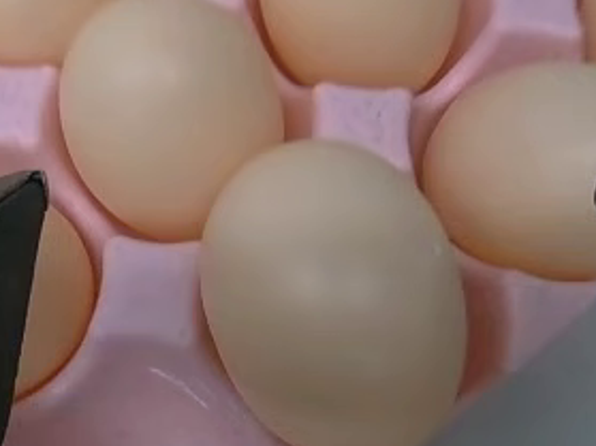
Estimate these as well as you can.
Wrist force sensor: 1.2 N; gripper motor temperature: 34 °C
(1) If I'm looking through this camera, how far away is the point at (445,225)?
Solution: 15 cm
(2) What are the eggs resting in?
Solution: A pink egg tray
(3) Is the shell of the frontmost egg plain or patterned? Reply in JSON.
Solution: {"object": "frontmost egg", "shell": "plain"}
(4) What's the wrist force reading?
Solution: The wrist force sensor reads 1.2 N.
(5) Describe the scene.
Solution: Several pale tan eggs are seen close up, resting in a pink molded tray. One egg sits in front of the others, near the middle. Dark and grey parts, probably of the gripper, show at the left edge and the lower right corner.
(6) Looking at this photo, what's the depth of the point at (500,295)?
Solution: 14 cm
